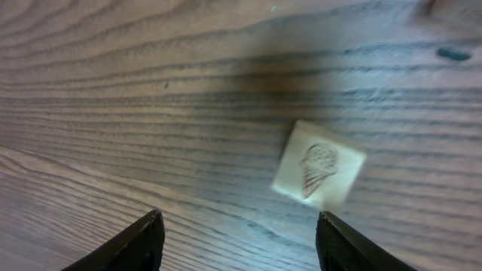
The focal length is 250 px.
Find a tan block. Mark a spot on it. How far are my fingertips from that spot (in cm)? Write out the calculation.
Where the fingertips would meet: pixel (238, 224), depth ≈ 9.5 cm
Tan block: pixel (321, 160), depth ≈ 10.0 cm
Forward = object depth − fingertip depth = 10.0 − 9.5 = 0.5 cm
Right of the fingertips ≈ 3.4 cm
Down from the fingertips ≈ -2.4 cm
Distance = √(forward² + right² + down²) = √(0.5² + 3.4² + (-2.4)²) = 4.2 cm
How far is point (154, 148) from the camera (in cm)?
15.6
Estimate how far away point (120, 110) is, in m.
0.158
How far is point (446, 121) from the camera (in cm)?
11.1
